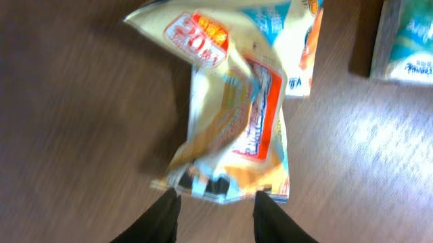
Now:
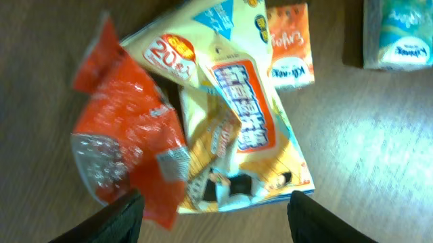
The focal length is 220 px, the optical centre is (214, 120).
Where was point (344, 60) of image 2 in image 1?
[349, 68]
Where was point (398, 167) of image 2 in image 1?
[386, 181]
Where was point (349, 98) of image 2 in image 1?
[348, 108]
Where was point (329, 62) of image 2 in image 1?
[334, 69]
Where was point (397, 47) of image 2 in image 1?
[408, 64]
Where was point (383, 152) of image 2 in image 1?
[373, 165]
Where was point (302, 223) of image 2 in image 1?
on the gripper
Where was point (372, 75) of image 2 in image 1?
[377, 86]
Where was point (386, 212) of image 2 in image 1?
[366, 221]
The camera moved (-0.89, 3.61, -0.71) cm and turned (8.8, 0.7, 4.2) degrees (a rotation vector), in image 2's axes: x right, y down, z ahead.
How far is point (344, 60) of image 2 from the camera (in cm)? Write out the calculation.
Same point in image 1: (349, 68)
Lens distortion: small
Without the rotation = (349, 68) rotated by (-8.8, -0.7, -4.2) degrees = (339, 94)
Disparity in y = 94 − 60 = 34 px
Pixels from centre = 94 − 120 = -26 px
Depth = (focal length × move down − pixels from centre × move ahead) / disparity = (220 × 3.61 − (-26) × (-0.71)) / 34 = (794.2 − 18.46) / 34 = 775.74 / 34 = 22.8 cm
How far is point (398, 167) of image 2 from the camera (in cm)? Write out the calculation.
Same point in image 1: (386, 181)
Lens distortion: small
Without the rotation = (386, 181) rotated by (-8.8, -0.7, -4.2) degrees = (396, 205)
Disparity in y = 205 − 167 = 38 px
Pixels from centre = 205 − 120 = 85 px
Depth = (focal length × move down − pixels from centre × move ahead) / disparity = (220 × 3.61 − 85 × (-0.71)) / 38 = (794.2 − (-60.35)) / 38 = 854.55 / 38 = 22.5 cm
